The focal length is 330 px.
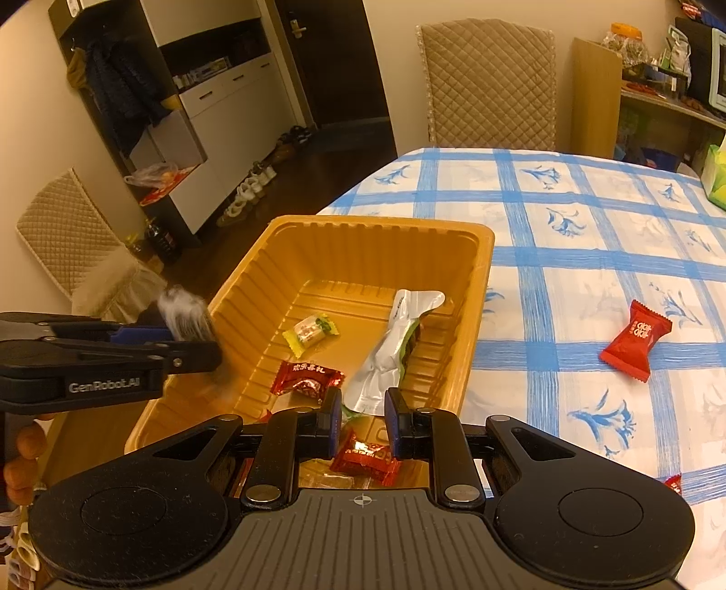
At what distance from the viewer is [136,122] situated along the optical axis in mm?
1430

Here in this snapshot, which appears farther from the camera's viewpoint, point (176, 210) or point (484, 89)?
point (176, 210)

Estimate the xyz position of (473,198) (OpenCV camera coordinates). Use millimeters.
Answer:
(141, -146, 396)

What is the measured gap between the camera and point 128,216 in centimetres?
165.4

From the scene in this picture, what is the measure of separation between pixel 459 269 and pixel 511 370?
3.72 inches

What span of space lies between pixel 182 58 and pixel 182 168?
0.804 m

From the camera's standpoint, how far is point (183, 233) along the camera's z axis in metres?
1.848

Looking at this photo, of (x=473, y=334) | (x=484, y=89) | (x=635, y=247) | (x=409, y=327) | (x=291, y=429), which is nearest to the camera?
(x=291, y=429)

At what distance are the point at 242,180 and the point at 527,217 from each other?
227.7cm

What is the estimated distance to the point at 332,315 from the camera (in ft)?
1.055

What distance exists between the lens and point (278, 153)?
2428 mm

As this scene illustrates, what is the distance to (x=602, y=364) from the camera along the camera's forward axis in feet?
0.739

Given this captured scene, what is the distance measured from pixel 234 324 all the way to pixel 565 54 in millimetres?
1331

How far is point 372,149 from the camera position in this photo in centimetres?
227.1

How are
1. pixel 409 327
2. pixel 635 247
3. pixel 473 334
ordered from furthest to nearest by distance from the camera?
pixel 635 247 > pixel 409 327 > pixel 473 334

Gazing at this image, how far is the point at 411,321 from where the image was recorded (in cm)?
26.3

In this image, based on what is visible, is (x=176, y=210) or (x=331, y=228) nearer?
(x=331, y=228)

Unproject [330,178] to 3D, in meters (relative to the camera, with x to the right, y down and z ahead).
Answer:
(-0.215, -0.892, 2.112)

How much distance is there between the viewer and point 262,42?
6.864ft

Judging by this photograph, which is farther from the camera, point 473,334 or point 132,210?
point 132,210

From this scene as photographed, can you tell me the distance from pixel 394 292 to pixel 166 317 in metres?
0.202

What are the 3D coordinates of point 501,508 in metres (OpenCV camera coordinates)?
(0.025, 0.035, 0.051)

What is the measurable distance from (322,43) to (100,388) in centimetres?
314.0
